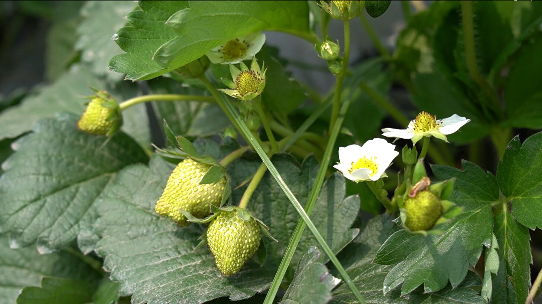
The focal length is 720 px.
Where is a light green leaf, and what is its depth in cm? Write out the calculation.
Position in the image: (447, 244)
Opposite edges: (389, 291), (493, 177)
Apparent size = sqrt((493 - 389)**2 + (291 - 177)**2) = 154 px
Physical size ~ 4.8 cm
Depth = focal length * physical size / apparent size = 720 * 4.8 / 154 = 22.4 cm
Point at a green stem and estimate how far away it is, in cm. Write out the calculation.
Position in the image: (341, 75)
Opposite edges: (330, 133), (349, 21)
Apparent size = sqrt((349 - 330)**2 + (133 - 21)**2) = 114 px
Physical size ~ 3.9 cm
Depth = focal length * physical size / apparent size = 720 * 3.9 / 114 = 24.6 cm
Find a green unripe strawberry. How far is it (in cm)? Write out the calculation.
Position in the image: (189, 192)
Opposite edges: (160, 214), (224, 177)
Apparent size = sqrt((224 - 160)**2 + (214 - 177)**2) = 74 px
Physical size ~ 2.4 cm
Depth = focal length * physical size / apparent size = 720 * 2.4 / 74 = 23.4 cm
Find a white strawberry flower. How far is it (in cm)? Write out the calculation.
Position in the image: (427, 127)
Opposite edges: (382, 134), (470, 120)
Apparent size = sqrt((470 - 382)**2 + (134 - 120)**2) = 89 px
Physical size ~ 2.8 cm
Depth = focal length * physical size / apparent size = 720 * 2.8 / 89 = 22.7 cm
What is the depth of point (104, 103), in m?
0.27
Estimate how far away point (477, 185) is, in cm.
23.7
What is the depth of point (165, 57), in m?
0.23
